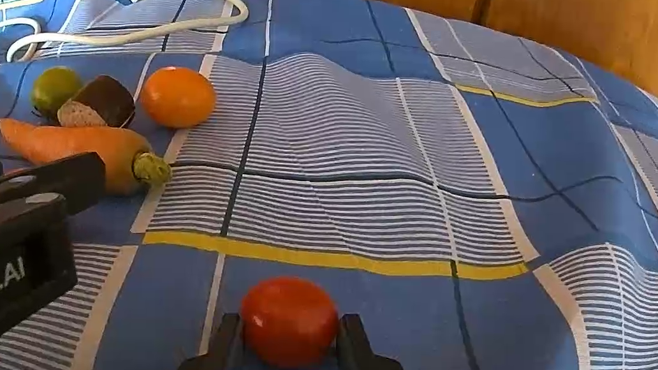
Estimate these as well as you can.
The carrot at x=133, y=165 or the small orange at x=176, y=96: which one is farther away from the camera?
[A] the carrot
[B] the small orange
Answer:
B
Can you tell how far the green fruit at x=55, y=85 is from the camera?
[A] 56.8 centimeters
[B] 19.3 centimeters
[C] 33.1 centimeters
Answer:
B
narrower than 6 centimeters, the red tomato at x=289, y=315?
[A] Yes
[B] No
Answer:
A
